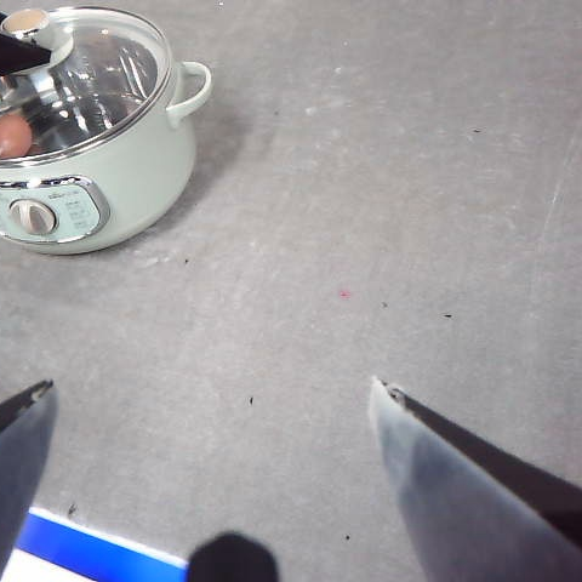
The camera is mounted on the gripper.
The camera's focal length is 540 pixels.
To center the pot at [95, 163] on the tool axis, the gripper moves 10.9 centimetres to the left and 0.4 centimetres up.
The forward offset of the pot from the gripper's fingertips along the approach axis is 35.8 centimetres.
